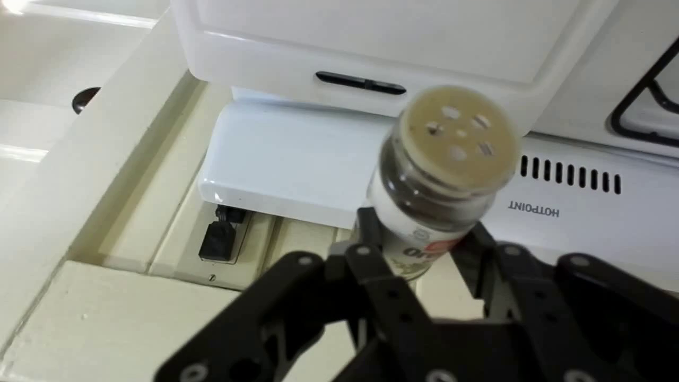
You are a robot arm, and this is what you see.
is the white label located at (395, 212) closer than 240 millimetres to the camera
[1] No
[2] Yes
[2]
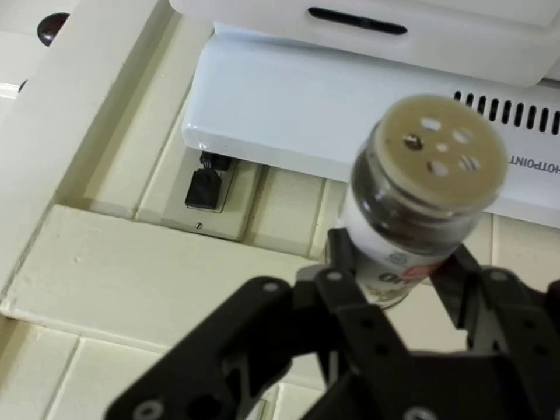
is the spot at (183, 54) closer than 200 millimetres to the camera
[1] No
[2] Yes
[1]
